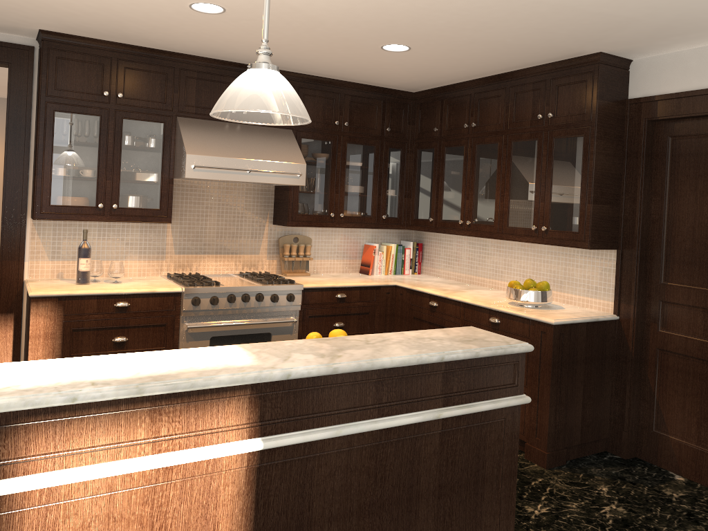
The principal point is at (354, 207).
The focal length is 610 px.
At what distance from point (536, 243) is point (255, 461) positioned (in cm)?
307

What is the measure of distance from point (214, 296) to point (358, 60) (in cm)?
198

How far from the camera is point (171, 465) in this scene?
5.00ft

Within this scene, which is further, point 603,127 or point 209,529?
point 603,127

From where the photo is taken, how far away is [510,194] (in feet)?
14.8

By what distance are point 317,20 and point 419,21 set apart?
0.58m

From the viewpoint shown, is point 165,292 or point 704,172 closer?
point 704,172

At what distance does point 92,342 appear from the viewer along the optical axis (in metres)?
3.97

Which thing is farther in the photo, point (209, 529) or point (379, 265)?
point (379, 265)

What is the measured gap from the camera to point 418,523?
196 centimetres

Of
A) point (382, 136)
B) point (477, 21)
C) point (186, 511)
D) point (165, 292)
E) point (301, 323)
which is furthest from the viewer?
point (382, 136)

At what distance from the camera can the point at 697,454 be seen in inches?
143

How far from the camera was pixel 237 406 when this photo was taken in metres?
1.63

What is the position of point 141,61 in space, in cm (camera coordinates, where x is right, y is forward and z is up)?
(-152, 435, 104)

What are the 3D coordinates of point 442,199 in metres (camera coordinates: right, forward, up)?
(0.75, 5.17, 0.07)

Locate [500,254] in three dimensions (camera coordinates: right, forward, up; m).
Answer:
(1.19, 4.98, -0.38)

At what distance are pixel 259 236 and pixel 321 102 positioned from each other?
124cm

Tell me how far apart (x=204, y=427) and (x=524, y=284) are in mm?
3054

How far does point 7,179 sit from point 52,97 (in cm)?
67

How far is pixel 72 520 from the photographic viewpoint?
1.43m

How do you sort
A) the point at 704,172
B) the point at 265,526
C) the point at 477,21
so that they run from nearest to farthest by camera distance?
1. the point at 265,526
2. the point at 477,21
3. the point at 704,172

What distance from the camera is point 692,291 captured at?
12.1 ft

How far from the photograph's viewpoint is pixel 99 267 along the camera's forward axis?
14.1 ft
